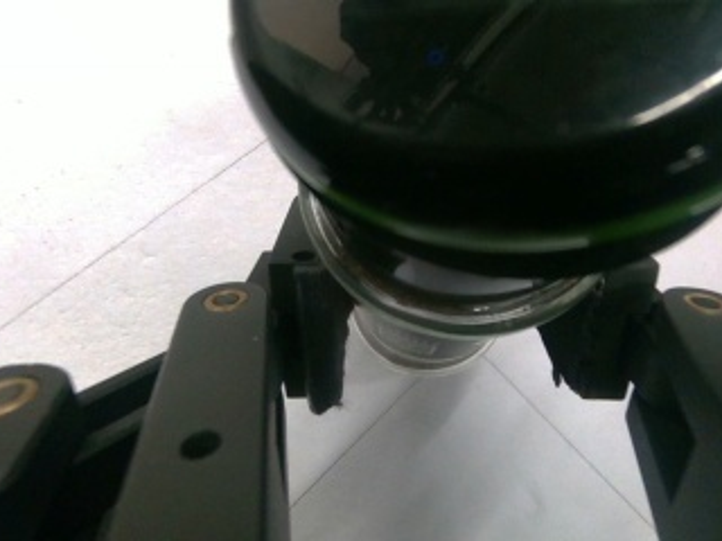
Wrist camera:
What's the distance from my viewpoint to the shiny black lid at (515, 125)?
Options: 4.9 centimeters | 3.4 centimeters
4.9 centimeters
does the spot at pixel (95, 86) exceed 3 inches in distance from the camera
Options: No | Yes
Yes
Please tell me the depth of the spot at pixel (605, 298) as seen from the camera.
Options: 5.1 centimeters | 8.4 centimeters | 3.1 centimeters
8.4 centimeters
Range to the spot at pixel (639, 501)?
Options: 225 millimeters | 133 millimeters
133 millimeters
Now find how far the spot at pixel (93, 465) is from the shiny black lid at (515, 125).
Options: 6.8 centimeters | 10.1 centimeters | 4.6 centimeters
6.8 centimeters
